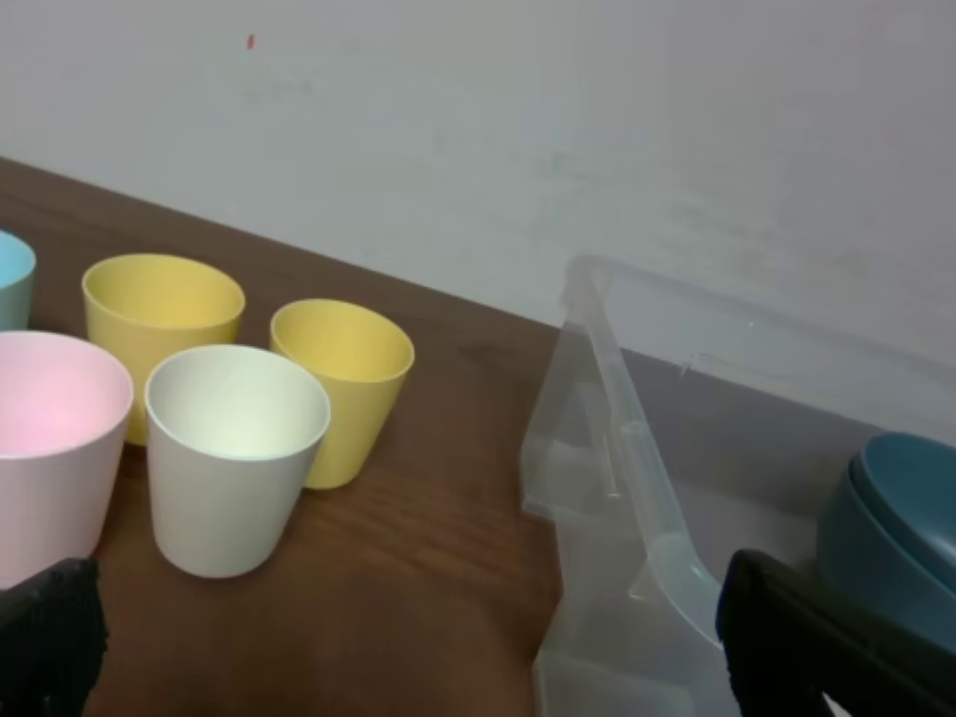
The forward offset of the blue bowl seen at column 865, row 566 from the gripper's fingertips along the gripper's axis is 0.18 metres.
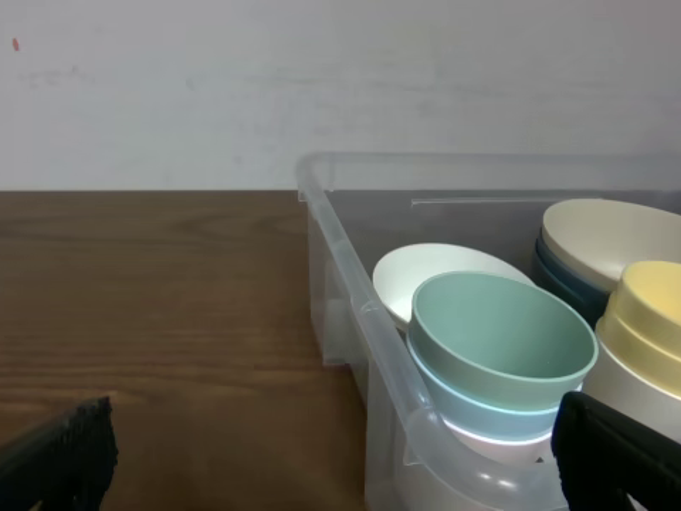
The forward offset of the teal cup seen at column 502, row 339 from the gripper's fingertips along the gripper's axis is 0.12 metres.
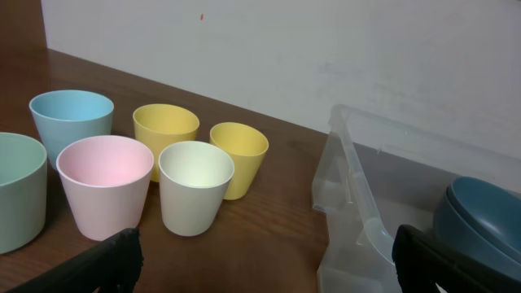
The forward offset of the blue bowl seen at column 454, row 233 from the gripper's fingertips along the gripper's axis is 0.18 metres.
